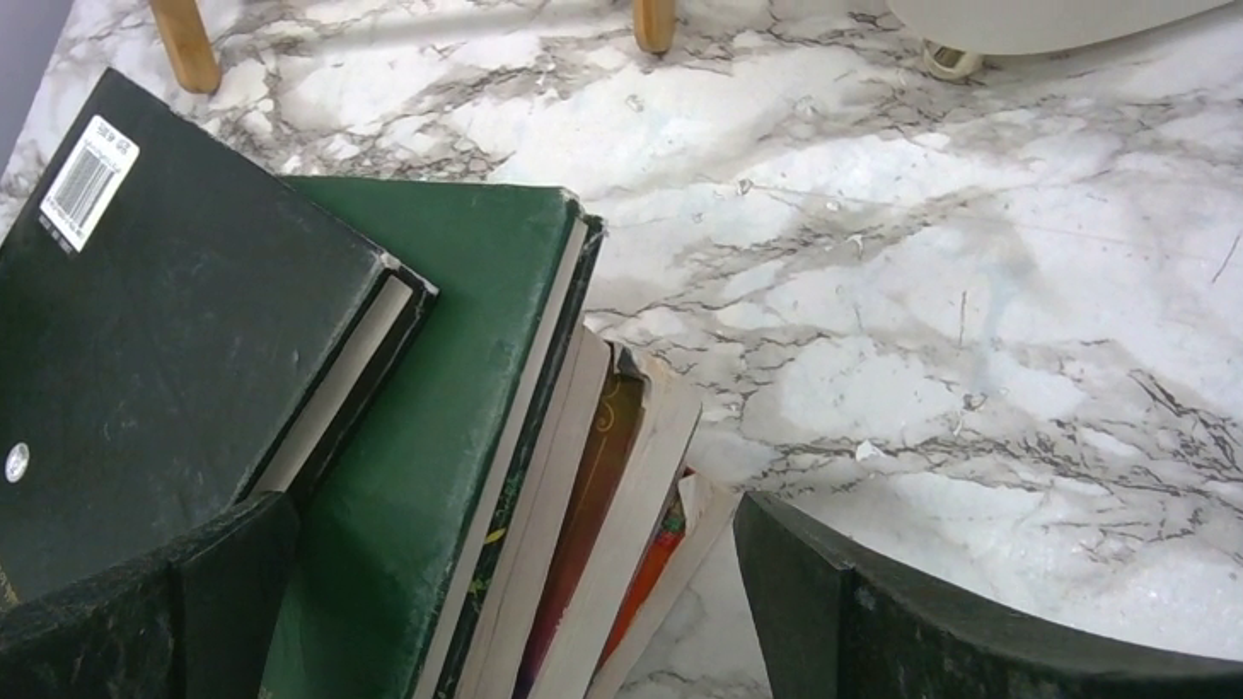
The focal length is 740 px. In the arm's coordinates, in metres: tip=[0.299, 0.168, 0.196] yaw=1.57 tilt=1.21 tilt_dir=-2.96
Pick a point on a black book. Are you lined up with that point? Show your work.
Black book: pixel (185, 331)
Where the gripper would land if it went straight down: (510, 505)
Gap right in the image ≈ -0.066 m
Gap up in the image ≈ 0.040 m
Image right, in the arm's axes = (cos(yaw), sin(yaw)) = (cos(1.57), sin(1.57)) = (0.001, 1.000)
Image up, in the arm's axes = (-sin(yaw), cos(yaw)) = (-1.000, 0.001)
Move = gap right · image right + gap up · image up = -0.066 · (0.001, 1.000) + 0.040 · (-1.000, 0.001) = (-0.040, -0.066) m
Target = tip + move = (0.299, 0.168) + (-0.040, -0.066) = (0.259, 0.102) m
Length of the move = √((-0.040)² + (-0.066)²) = 0.077 m
Lined up (within 0.02 m)? 0.077 ≥ 0.02, so no
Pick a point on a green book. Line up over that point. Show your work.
Green book: pixel (500, 242)
Where the gripper would land if it went straight down: (510, 505)
Gap right in the image ≈ 0.007 m
Gap up in the image ≈ 0.049 m
Image right, in the arm's axes = (cos(yaw), sin(yaw)) = (cos(1.57), sin(1.57)) = (0.001, 1.000)
Image up, in the arm's axes = (-sin(yaw), cos(yaw)) = (-1.000, 0.001)
Move = gap right · image right + gap up · image up = 0.007 · (0.001, 1.000) + 0.049 · (-1.000, 0.001) = (-0.049, 0.007) m
Target = tip + move = (0.299, 0.168) + (-0.049, 0.007) = (0.250, 0.175) m
Length of the move = √((-0.049)² + 0.007²) = 0.049 m
Lined up to begin with (within 0.02 m)? 0.049 ≥ 0.02, so no
